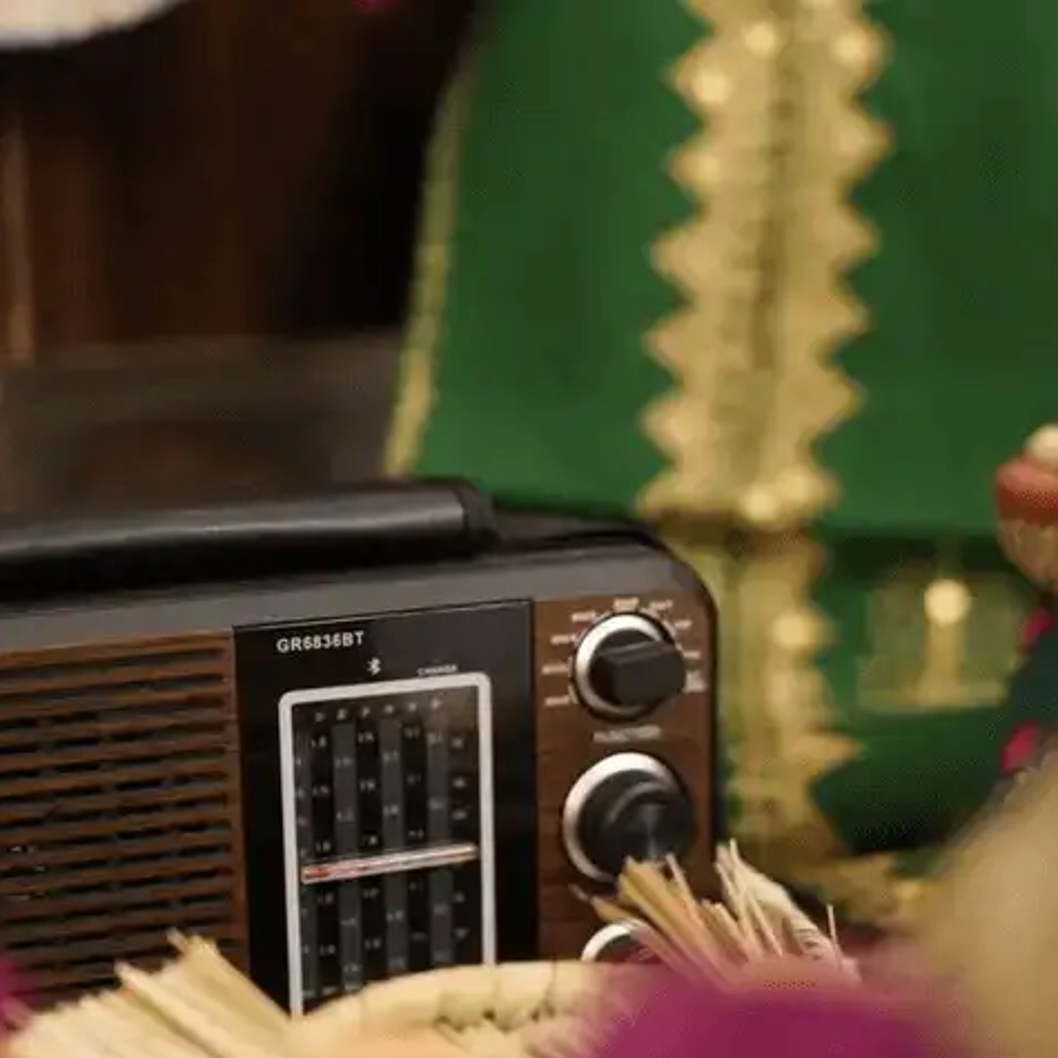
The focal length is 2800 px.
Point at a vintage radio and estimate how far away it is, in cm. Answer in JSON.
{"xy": [232, 738], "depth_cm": 69.5}
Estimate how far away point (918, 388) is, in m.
0.816
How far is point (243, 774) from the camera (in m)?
0.696
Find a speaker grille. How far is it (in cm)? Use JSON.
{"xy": [21, 802], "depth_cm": 68.1}
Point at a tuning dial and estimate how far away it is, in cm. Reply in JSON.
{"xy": [627, 816], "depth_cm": 71.6}
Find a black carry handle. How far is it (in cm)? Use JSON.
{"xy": [157, 549], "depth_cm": 70.5}
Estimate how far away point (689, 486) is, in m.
0.825
